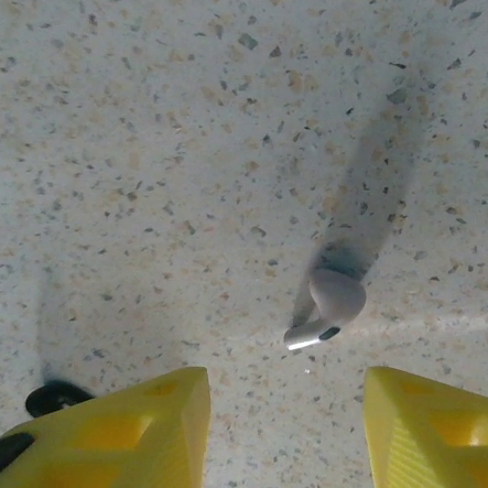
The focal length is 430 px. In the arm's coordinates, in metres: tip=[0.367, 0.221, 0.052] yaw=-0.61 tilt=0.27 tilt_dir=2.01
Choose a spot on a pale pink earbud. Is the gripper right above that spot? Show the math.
Pale pink earbud: pixel (328, 303)
Spot straight below the gripper: (312, 310)
Error right in the picture ~ 0.005 m
Error up in the picture ~ 0.003 m
Picture right, in the arm's axes = (cos(yaw), sin(yaw)) = (cos(-0.61), sin(-0.61)) = (0.820, -0.573)
Picture up, in the arm's axes = (-sin(yaw), cos(yaw)) = (0.573, 0.820)
Move = error right * picture right + error up * picture up = 0.005 * (0.820, -0.573) + 0.003 * (0.573, 0.820) = (0.006, 0.000) m
Target = tip + move = (0.367, 0.221) + (0.006, 0.000) = (0.373, 0.221) m
Distance to move = sqrt(0.006**2 + 0.000**2) = 0.006 m
Lined up (within 0.02 m)? 0.006 < 0.02, so yes
